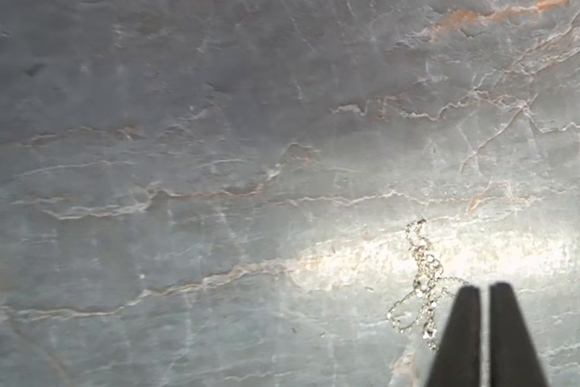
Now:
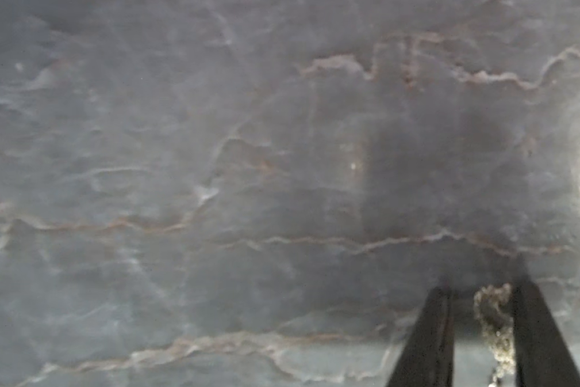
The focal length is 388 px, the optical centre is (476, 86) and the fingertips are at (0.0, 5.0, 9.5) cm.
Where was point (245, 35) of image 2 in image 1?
[308, 95]
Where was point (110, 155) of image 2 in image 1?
[226, 153]
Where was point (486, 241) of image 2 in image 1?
[413, 196]
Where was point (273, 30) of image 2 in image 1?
[322, 93]
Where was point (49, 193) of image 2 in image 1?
[185, 175]
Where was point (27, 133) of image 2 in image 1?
[184, 141]
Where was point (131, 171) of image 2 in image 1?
[235, 162]
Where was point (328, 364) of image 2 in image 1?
[323, 278]
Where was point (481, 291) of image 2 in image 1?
[411, 225]
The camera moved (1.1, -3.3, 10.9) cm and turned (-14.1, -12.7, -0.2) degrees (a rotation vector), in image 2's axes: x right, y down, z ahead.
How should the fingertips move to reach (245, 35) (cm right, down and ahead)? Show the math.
Match in image 1: (308, 95)
Lens distortion: small
Corrected for the turn = (308, 95) rotated by (14.1, 12.7, 0.2) degrees = (400, 0)
Disparity in x = 400 - 245 = 155 px
Pixels from centre = 400 - 476 = -76 px
Depth = (focal length · move right - pixels from centre · move ahead) / disparity = (388 · 1.1 - (-76) · 10.9) / 155 = (426.8 - (-828.4)) / 155 = 1255.2 / 155 = 8.1 cm
Right of the camera = (x - centre x) · depth / focal length = (245 - 476) · 8.1 / 388 = -4.8 cm
Down from the camera = (y - centre y) · depth / focal length = (35 - 86) · 8.1 / 388 = -1.1 cm
Offset = (right, down, depth) - fingertips = (-4.8, -1.1, 8.1) - (0.0, 5.0, 9.5) = (-4.8, -6.1, -1.4) cm
Would closing now pinch that exact spot? no
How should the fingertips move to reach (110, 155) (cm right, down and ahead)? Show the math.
Match in image 1: (226, 153)
Lens distortion: small
Corrected for the turn = (226, 153) rotated by (14.1, 12.7, 0.2) degrees = (336, 54)
Disparity in x = 336 - 110 = 226 px
Pixels from centre = 336 - 476 = -140 px
Depth = (focal length · move right - pixels from centre · move ahead) / disparity = (388 · 1.1 - (-140) · 10.9) / 226 = (426.8 - (-1526)) / 226 = 1952.8 / 226 = 8.6 cm
Right of the camera = (x - centre x) · depth / focal length = (110 - 476) · 8.6 / 388 = -8.1 cm
Down from the camera = (y - centre y) · depth / focal length = (155 - 86) · 8.6 / 388 = 1.5 cm
Offset = (right, down, depth) - fingertips = (-8.1, 1.5, 8.6) - (0.0, 5.0, 9.5) = (-8.1, -3.5, -0.9) cm
Would closing now pinch that exact spot? no
